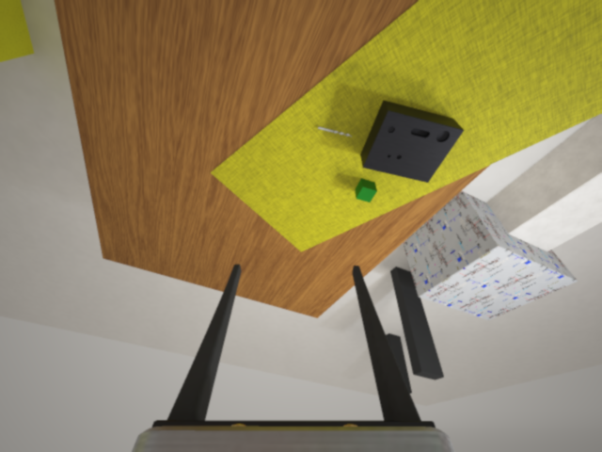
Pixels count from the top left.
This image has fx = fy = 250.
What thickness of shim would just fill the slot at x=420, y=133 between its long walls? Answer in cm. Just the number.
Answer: 1.0
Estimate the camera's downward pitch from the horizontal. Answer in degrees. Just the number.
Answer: 46
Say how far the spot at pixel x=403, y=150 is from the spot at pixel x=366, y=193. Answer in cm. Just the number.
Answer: 10.7
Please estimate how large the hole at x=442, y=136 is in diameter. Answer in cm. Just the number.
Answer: 1.8
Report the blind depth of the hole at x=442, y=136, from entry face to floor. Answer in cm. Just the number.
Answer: 0.5
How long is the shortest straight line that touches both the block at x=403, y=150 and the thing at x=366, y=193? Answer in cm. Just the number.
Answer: 4.6
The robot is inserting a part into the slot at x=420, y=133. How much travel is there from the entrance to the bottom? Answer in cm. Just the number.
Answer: 0.8
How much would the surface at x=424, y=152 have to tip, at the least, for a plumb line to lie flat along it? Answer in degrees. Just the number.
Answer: 90
